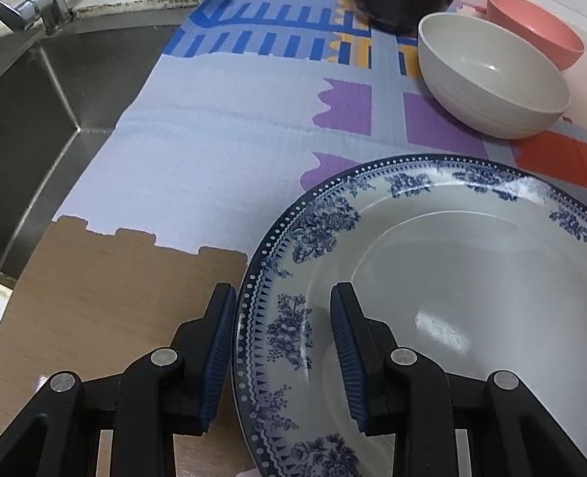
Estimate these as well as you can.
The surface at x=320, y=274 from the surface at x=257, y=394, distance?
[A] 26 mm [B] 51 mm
[B]
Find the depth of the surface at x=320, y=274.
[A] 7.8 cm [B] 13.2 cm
[B]
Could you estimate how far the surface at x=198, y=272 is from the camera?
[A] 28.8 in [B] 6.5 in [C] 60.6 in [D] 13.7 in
[B]
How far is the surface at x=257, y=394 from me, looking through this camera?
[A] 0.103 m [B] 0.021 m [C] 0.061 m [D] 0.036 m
[A]
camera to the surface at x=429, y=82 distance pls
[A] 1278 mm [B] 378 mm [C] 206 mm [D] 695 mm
[C]
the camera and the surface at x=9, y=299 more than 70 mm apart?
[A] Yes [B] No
[A]
